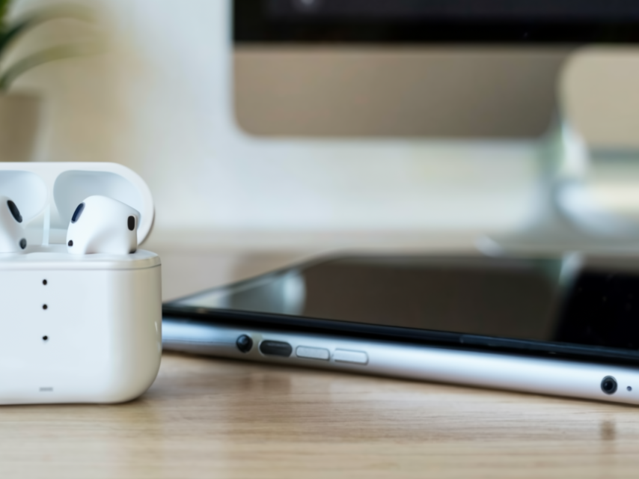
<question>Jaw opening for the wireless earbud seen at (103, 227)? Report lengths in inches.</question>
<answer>roughly 0.7 inches</answer>
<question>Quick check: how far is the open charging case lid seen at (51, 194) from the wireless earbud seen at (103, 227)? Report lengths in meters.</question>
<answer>roughly 0.020 meters</answer>
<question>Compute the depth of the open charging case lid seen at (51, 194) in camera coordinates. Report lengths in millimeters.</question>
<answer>roughly 310 millimeters</answer>
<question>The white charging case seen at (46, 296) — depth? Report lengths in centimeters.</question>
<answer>roughly 29.1 centimeters</answer>
